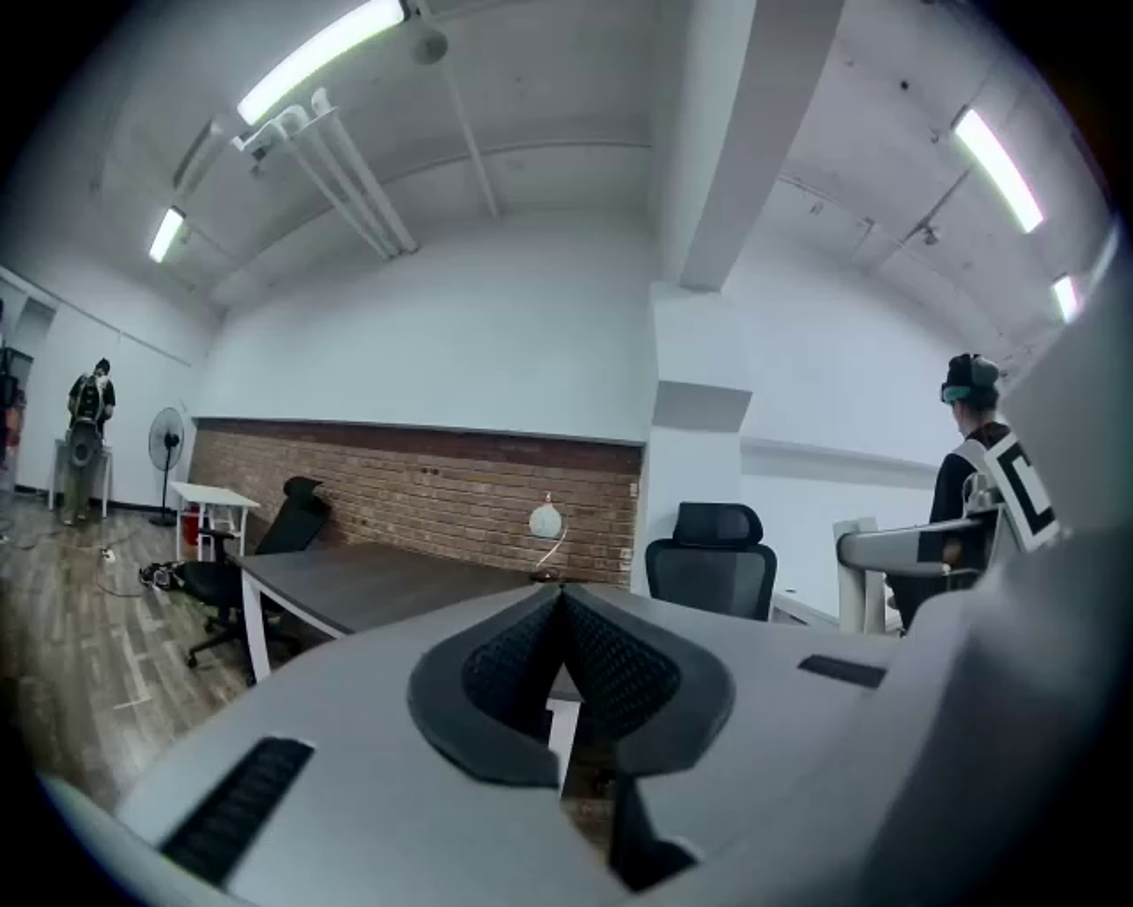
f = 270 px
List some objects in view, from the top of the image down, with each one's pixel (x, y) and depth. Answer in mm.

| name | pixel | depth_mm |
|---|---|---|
| white round lamp | [546, 521] | 1040 |
| black office chair | [716, 558] | 864 |

